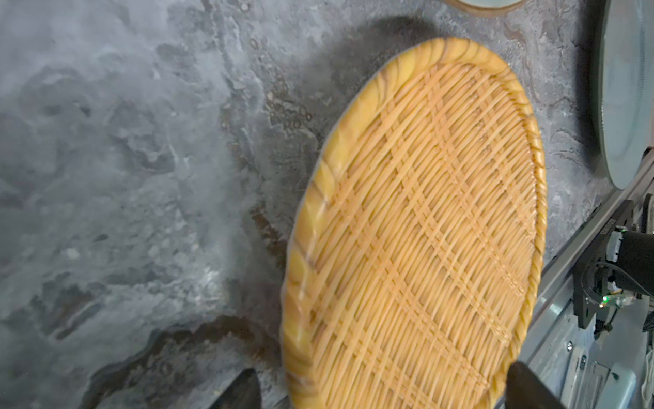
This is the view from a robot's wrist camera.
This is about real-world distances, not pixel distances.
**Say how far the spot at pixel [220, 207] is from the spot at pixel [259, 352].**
0.047 metres

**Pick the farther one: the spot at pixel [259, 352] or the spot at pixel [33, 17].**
the spot at pixel [259, 352]

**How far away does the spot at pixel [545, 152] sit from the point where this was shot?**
0.240 metres

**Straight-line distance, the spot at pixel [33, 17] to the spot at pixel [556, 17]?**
0.284 metres

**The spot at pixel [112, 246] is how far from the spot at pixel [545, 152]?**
0.265 metres

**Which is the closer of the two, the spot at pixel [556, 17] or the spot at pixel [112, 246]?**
the spot at pixel [112, 246]

